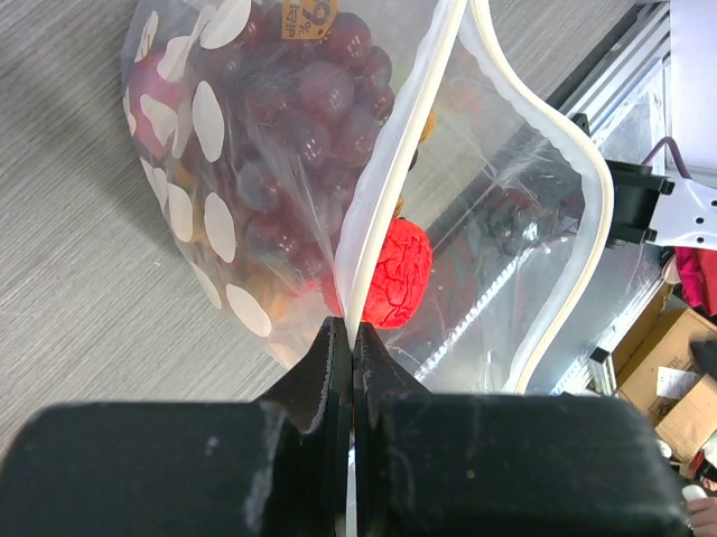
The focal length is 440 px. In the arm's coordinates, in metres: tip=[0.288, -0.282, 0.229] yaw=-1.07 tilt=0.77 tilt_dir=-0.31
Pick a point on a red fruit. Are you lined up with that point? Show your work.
Red fruit: at (347, 45)
Spot straight below the gripper: (180, 206)
Gap right in the image ≈ 0.024 m
Gap up in the image ≈ 0.090 m
Image right, in the arm's axes = (cos(yaw), sin(yaw)) = (cos(-1.07), sin(-1.07)) = (0.480, -0.877)
Image up, in the arm's axes = (-sin(yaw), cos(yaw)) = (0.877, 0.480)
Move = gap right · image right + gap up · image up = 0.024 · (0.480, -0.877) + 0.090 · (0.877, 0.480) = (0.090, 0.022) m
Goal = tip + move = (0.288, -0.282) + (0.090, 0.022) = (0.378, -0.260) m
Distance to move = √(0.090² + 0.022²) = 0.093 m
Lined up (within 0.02 m)? 0.093 ≥ 0.02, so no
